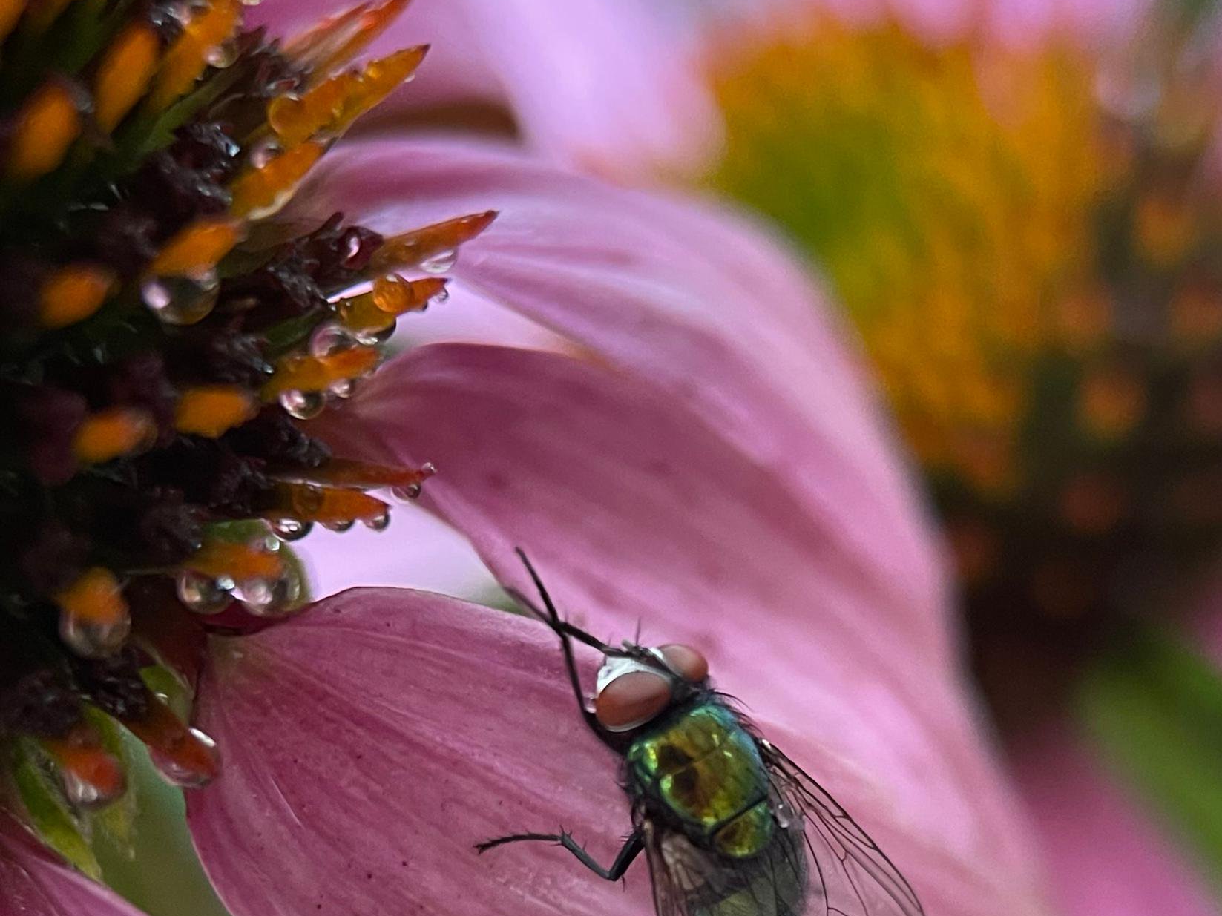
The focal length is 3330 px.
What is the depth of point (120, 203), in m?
0.086
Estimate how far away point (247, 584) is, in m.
0.084
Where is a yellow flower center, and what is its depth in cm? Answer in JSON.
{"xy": [1026, 308], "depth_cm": 12.5}
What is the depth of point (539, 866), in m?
0.083
